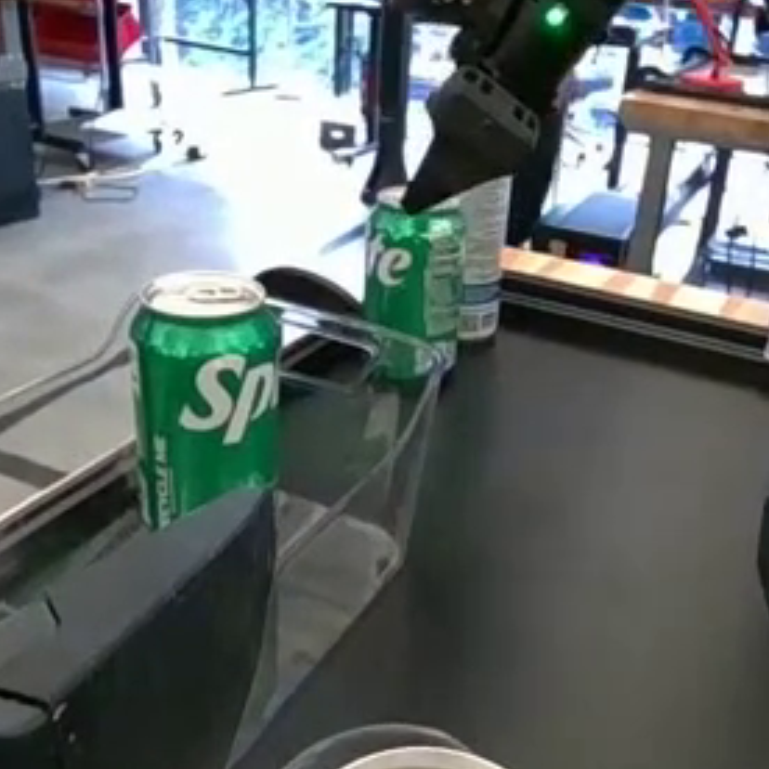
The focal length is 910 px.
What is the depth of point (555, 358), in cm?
68.0
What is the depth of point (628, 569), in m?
0.457
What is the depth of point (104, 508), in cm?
46.0
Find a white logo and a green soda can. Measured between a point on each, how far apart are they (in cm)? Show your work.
White logo: at (241, 399), depth ≈ 39.8 cm
Green soda can: at (413, 243), depth ≈ 57.4 cm
Gap in the image plane ≈ 11.9 cm
Depth gap = 57.4 - 39.8 = 17.6 cm
Total distance = √(gap in the image plane² + depth gap²) = √(11.9² + 17.6²) = 21.2 cm
